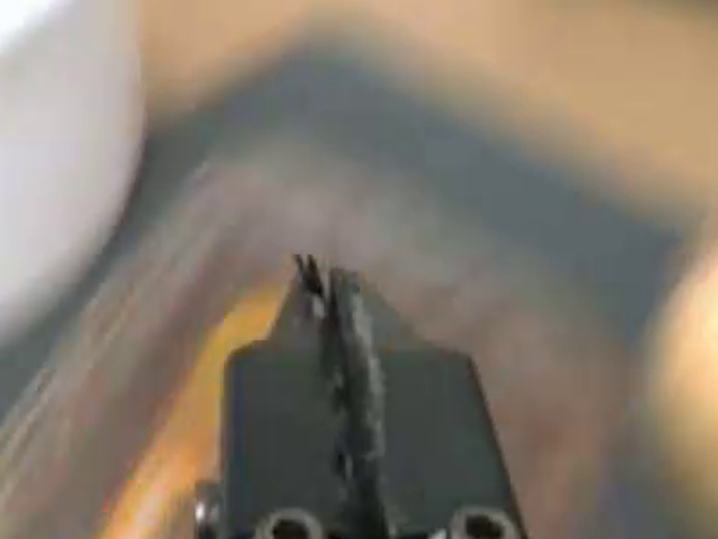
1. Would the point at column 332, row 151 be farther from the viewpoint than the tray @ column 147, row 398? Yes or no?
Yes
2. Distance from the point at column 396, row 513 to the tray @ column 147, row 398, in m?
0.195 m
3. Work out how far the point at column 591, row 505 is from the camera's viewpoint. Use m.
0.233 m
4. Now determine: the point at column 271, row 79 or the point at column 396, row 513, which is farther from the camera?
The point at column 271, row 79
5. Checking: how far is the point at column 591, row 505 from the point at column 547, row 296, in m?
0.069 m
6. Of the point at column 547, row 296 and the point at column 380, row 65, which one is farther from the camera?
The point at column 380, row 65
7. distance from camera to the point at column 593, row 285, in m?
0.291 m
8. distance from the point at column 332, row 151 to the point at column 593, row 285, in m?
0.121 m
